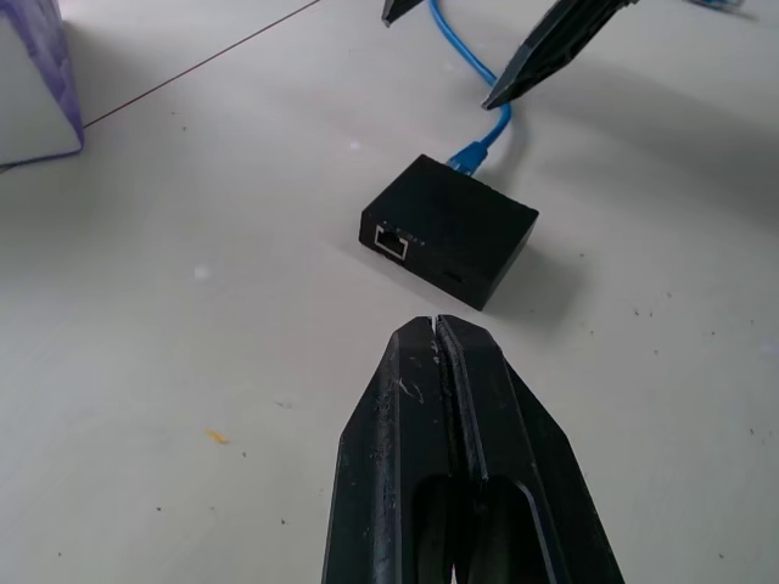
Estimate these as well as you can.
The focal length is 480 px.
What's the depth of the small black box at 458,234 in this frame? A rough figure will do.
18 cm.

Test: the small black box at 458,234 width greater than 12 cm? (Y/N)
N.

